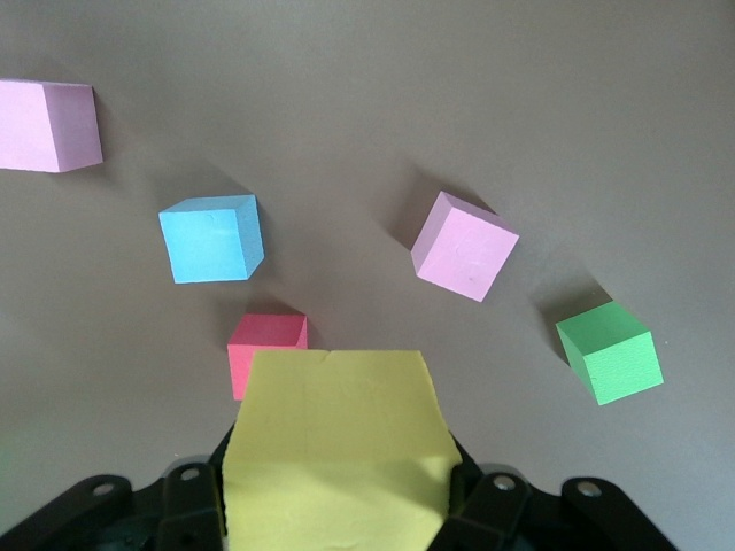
Checking point (79,426) against point (71,131), the one with less depth is point (71,131).
The z-distance from the camera to point (422,110) is 37.0 centimetres.
Comparing point (448,102) and point (682,445), the smaller distance from the camera belongs to point (448,102).
In the real scene, point (682,445) and point (175,372) are separated by 57.5 centimetres, point to point.
Point (714,76) and point (175,372) differ in depth, and the closer of them is point (714,76).
Point (448,102) and point (71,131) sit about 30.0 centimetres from each other.
Straight-line distance, point (714,76) to point (79,426): 70.7 centimetres.
